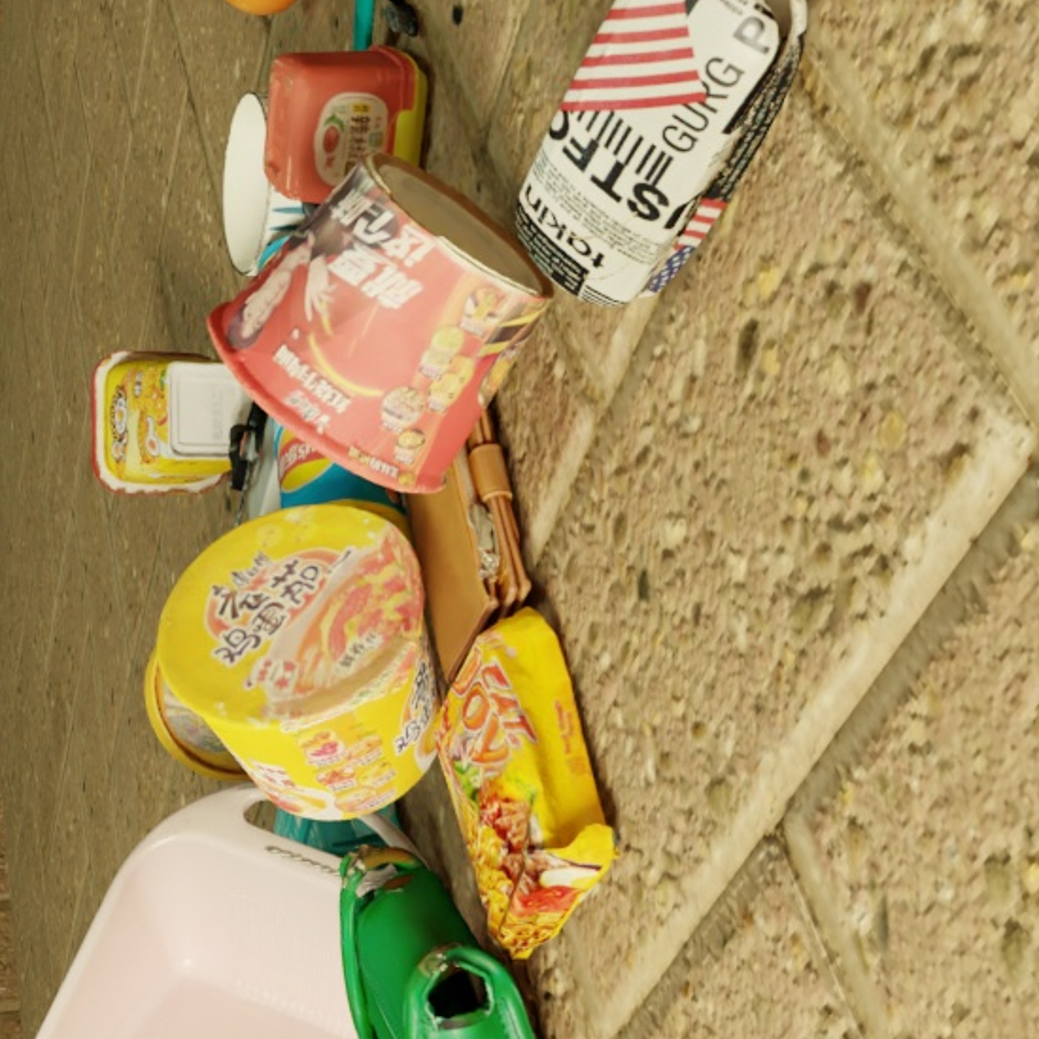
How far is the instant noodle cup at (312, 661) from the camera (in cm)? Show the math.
Endpoints: (322, 504), (322, 821)
Actual size ≈ 16.2 cm
Size in pixels = 821 - 504 = 317 px
Focal length ≈ 1730 px
Depth = focal length * actual size / size in pixels = 1730 * 16.2 / 317 = 88.4 cm
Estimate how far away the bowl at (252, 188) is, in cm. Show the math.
Endpoints: (251, 93), (246, 275)
Actual size ≈ 11.7 cm
Size in pixels = sqrt((251 - 246)^2 + (275 - 93)^2) = 182 px
Depth = focal length * actual size / size in pixels = 1730 * 11.7 / 182 = 111.2 cm
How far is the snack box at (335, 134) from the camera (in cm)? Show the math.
Endpoints: (265, 121), (425, 121)
Actual size ≈ 9.1 cm
Size in pixels = 425 - 265 = 160 px
Depth = focal length * actual size / size in pixels = 1730 * 9.1 / 160 = 98.4 cm
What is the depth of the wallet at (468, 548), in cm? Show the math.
Endpoints: (487, 415), (446, 682)
Actual size ≈ 13.6 cm
Size in pixels = sqrt((487 - 446)^2 + (682 - 415)^2) = 270 px
Depth = focal length * actual size / size in pixels = 1730 * 13.6 / 270 = 87.1 cm
